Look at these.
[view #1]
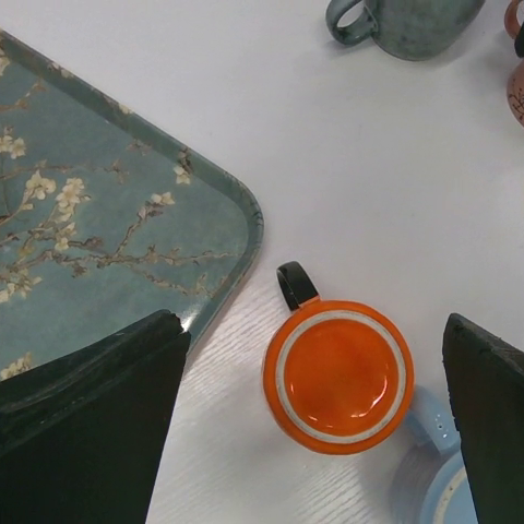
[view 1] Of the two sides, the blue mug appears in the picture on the right.
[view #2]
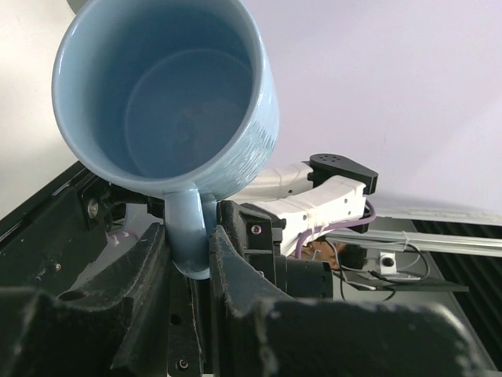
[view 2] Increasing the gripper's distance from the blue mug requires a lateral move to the right.
